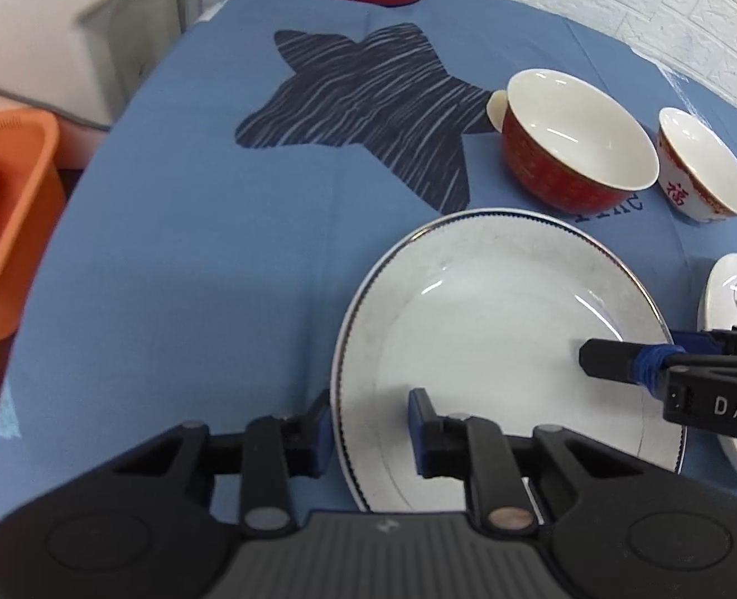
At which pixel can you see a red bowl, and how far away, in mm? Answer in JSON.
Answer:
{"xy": [573, 148], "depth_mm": 255}

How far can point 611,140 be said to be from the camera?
23.5 cm

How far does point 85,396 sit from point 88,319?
1.53 inches

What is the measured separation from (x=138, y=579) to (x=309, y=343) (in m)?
0.145

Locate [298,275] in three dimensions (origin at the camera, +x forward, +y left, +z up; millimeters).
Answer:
(199, 34, 12)

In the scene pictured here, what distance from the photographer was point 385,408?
161 millimetres

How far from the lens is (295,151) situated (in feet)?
0.769

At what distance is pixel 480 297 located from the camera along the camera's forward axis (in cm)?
19.0

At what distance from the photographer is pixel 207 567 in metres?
0.047

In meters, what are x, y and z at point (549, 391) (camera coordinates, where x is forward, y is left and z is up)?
(0.176, -0.083, -0.043)

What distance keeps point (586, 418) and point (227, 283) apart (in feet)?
0.598

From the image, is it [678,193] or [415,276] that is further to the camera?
[678,193]

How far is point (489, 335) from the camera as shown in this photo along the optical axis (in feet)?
0.604

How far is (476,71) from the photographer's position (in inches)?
11.92

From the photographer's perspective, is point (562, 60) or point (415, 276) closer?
point (415, 276)

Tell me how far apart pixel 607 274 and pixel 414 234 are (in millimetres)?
105

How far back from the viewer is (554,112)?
0.794ft

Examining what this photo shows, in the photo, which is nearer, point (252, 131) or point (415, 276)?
point (415, 276)
